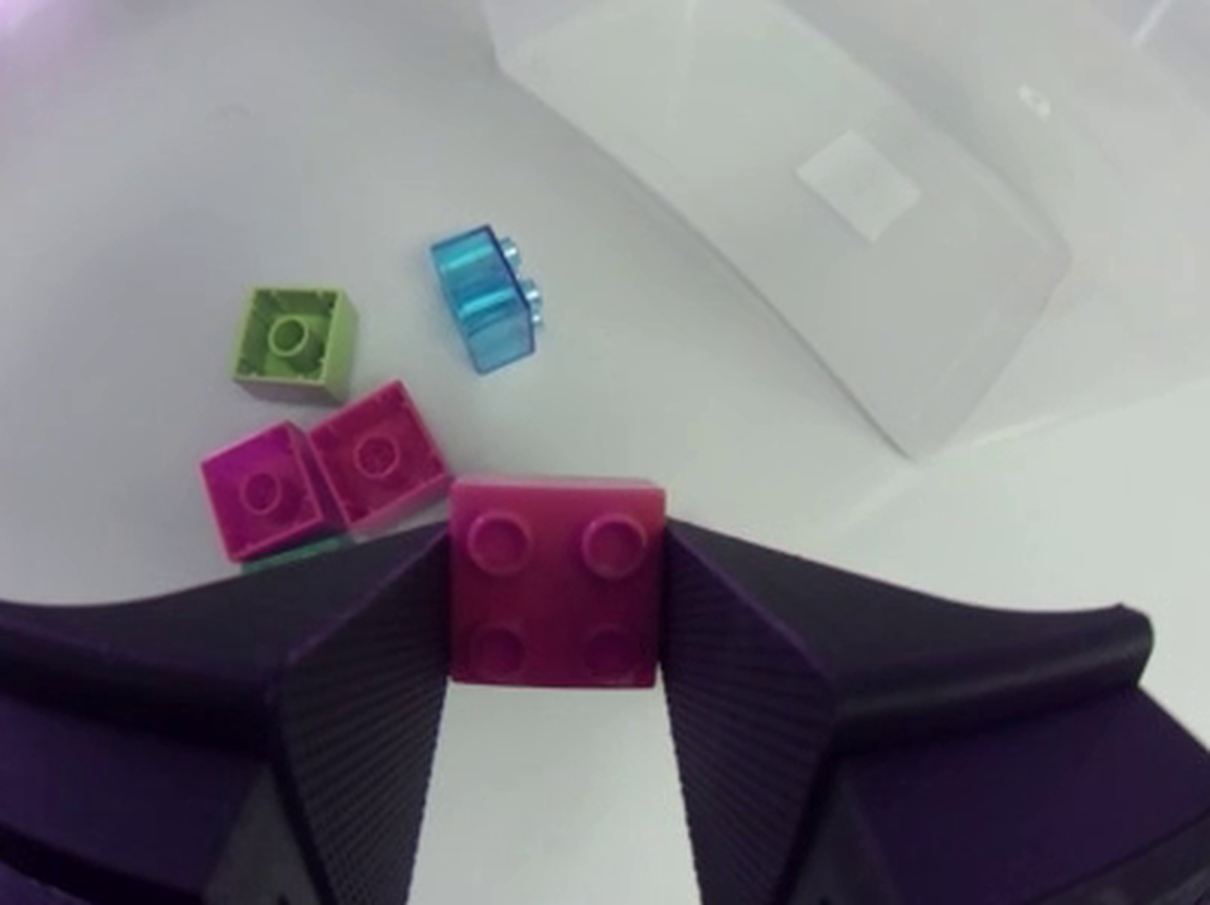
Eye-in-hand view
- d(the green brick @ (300, 318), the translucent blue duplo brick @ (493, 300)): 7 centimeters
- the green brick @ (300, 318) distance from lens: 21 centimeters
- depth reading for the translucent blue duplo brick @ (493, 300): 19 centimeters
- length (the translucent blue duplo brick @ (493, 300)): 4 centimeters
- the translucent blue duplo brick @ (493, 300) width estimate: 2 centimeters
